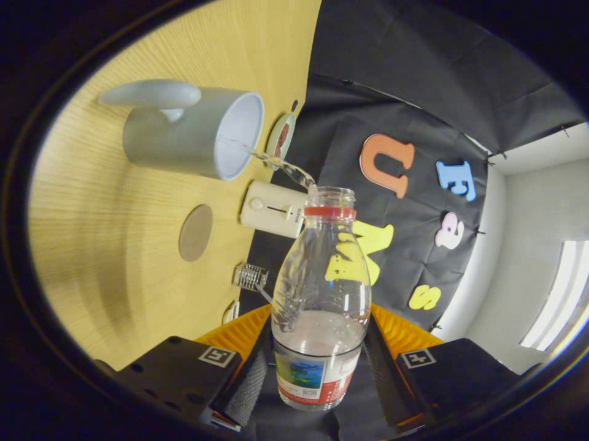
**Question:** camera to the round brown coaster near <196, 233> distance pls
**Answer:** Maybe 272 mm.

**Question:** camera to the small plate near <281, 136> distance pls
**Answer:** Maybe 519 mm.

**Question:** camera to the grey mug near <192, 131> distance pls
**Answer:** Maybe 89 mm.

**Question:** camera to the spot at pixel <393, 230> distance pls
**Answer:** Maybe 903 mm.

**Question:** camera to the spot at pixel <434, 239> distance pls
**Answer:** Maybe 937 mm.

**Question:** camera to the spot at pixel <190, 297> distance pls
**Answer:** Maybe 283 mm.

